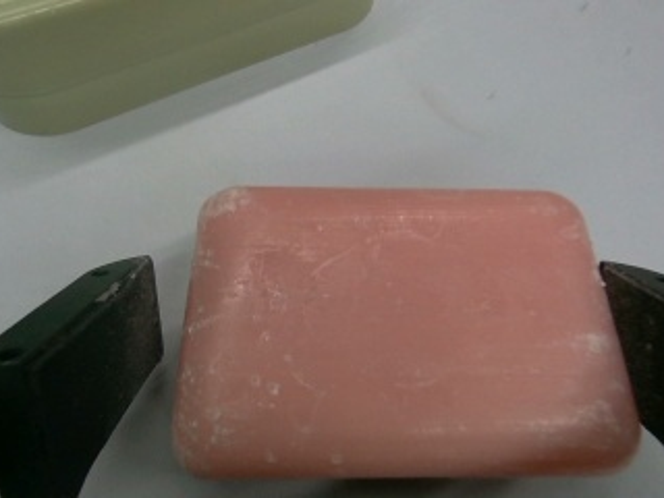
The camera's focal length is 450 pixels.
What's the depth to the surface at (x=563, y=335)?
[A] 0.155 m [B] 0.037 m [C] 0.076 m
[C]
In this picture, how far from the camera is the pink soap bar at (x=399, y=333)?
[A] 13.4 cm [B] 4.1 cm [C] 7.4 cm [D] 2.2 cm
[C]
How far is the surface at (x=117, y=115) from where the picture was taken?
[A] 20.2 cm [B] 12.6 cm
[B]
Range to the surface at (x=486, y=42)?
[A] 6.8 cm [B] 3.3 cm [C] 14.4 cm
[C]
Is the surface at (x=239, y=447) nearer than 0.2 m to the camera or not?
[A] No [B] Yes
[B]
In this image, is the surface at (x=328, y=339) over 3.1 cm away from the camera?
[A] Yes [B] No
[A]
